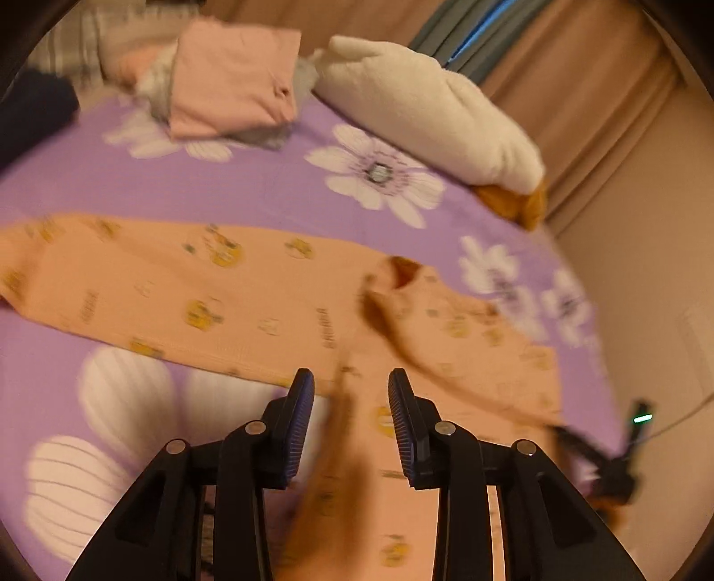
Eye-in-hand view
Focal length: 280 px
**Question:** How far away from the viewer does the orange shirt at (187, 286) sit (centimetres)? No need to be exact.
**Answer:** 17

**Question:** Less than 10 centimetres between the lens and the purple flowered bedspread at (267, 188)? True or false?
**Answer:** False

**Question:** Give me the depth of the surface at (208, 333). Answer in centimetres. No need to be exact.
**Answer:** 16

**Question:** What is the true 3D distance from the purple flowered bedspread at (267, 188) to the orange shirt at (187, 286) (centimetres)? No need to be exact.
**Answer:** 17

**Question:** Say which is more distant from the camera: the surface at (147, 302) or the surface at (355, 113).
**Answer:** surface at (355, 113)

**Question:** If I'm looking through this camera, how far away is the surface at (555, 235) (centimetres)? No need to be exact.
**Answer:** 130

